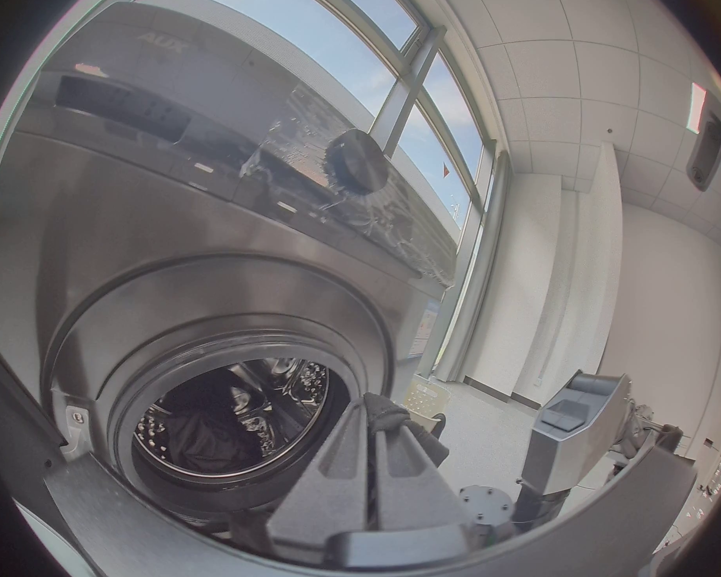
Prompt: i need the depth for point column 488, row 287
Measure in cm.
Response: Roughly 197.4 cm.

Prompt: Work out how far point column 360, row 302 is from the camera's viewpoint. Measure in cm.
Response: Around 22.8 cm.

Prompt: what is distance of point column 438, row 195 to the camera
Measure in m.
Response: Roughly 1.389 m from the viewpoint.

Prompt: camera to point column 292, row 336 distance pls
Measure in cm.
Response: Estimated at 17.8 cm.

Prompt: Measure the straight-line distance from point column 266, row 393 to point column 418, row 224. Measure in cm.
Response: About 55.3 cm, straight-line.

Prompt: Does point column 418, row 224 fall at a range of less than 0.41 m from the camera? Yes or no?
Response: yes

